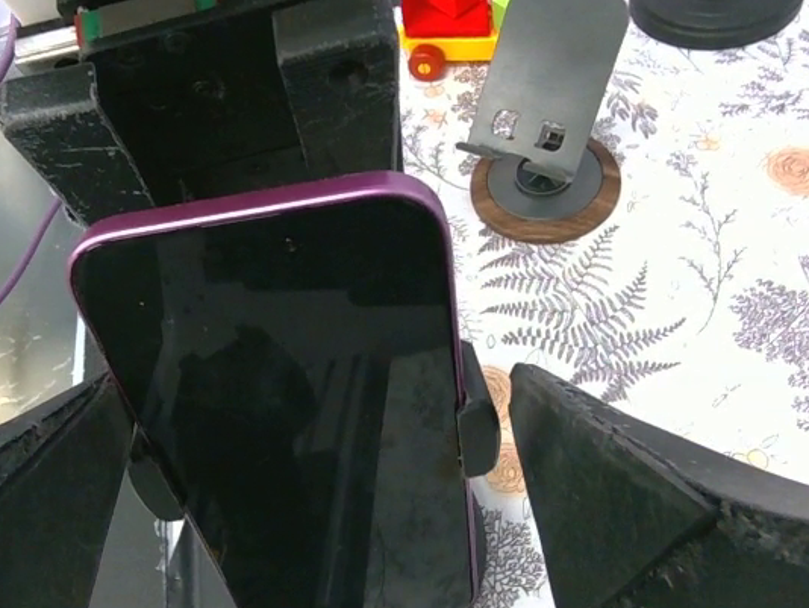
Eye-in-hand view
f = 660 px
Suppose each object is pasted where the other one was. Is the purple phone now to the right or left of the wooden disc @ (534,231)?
Right

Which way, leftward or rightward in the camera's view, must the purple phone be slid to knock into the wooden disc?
Rightward

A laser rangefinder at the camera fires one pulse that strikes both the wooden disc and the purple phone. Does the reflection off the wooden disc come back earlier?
No

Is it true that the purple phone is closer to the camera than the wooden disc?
Yes

